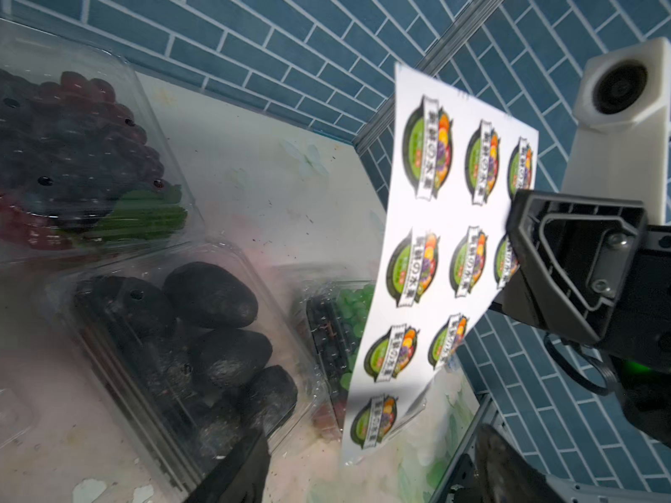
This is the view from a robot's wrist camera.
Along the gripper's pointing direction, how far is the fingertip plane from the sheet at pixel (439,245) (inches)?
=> 0.7in.
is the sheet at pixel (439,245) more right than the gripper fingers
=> Yep.
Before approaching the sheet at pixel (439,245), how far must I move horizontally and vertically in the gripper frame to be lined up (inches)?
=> Right by 0.8in, up by 2.2in.
